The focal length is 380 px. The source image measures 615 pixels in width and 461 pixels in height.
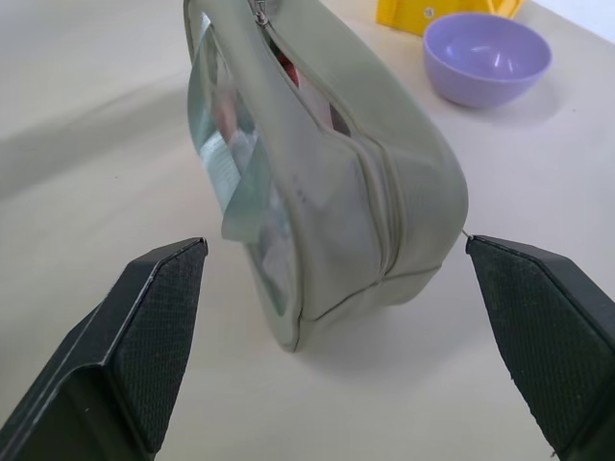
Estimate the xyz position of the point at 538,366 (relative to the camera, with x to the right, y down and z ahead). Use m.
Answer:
(0.046, 0.027, 0.073)

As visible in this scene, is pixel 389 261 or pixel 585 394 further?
pixel 389 261

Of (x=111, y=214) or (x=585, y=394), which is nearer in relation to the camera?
(x=585, y=394)

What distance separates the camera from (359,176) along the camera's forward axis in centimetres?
13.9

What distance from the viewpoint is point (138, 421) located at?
6.4cm

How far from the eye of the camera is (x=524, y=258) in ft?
0.260

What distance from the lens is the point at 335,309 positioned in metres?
0.174

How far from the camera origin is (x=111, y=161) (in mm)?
374

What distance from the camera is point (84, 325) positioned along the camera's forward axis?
0.063 m

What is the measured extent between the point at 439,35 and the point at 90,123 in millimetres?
402

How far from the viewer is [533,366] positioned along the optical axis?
7.5cm

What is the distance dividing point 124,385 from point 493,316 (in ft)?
0.266

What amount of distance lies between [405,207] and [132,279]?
0.107 metres

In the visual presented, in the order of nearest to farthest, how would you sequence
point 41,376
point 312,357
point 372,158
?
point 41,376 < point 372,158 < point 312,357

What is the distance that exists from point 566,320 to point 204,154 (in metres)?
0.249

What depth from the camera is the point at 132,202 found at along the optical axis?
343mm

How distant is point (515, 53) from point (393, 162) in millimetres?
378

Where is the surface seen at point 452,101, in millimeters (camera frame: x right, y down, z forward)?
(167, -144, 421)

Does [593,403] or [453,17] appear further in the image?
[453,17]

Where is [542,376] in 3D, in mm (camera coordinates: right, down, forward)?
(46, 28, 72)

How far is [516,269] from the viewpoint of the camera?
0.268 feet

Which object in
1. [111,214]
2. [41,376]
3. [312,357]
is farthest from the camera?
[111,214]
